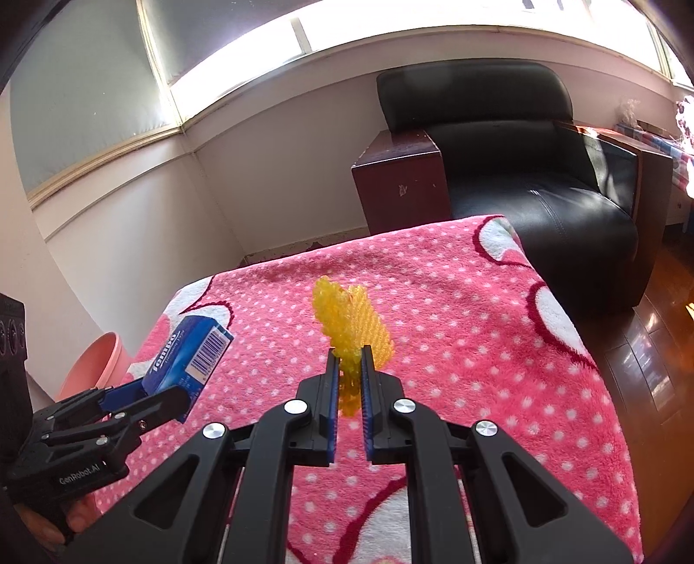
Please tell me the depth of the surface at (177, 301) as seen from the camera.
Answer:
37.5cm
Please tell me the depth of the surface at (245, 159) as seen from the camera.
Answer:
119.1cm
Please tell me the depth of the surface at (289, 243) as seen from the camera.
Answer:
151.2cm
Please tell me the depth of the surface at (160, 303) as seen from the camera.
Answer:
96.1cm
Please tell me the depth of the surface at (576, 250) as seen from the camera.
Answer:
45.2cm
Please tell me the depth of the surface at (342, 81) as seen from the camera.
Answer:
90.4cm
